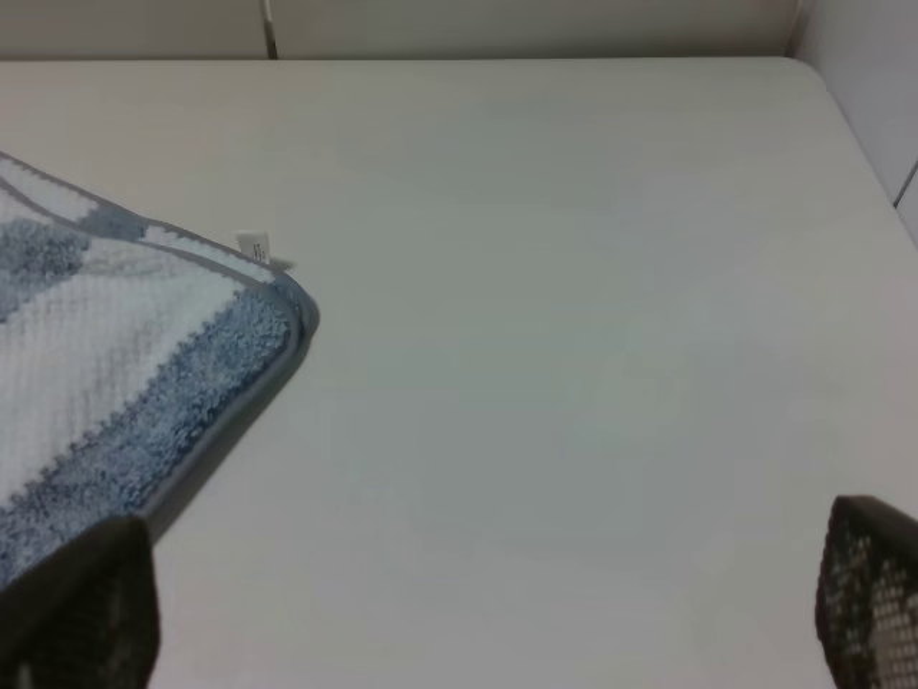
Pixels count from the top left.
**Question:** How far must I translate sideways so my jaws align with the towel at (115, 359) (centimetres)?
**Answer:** Looks like 17.2 cm left.

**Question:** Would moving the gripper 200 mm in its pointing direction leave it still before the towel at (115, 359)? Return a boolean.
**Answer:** True

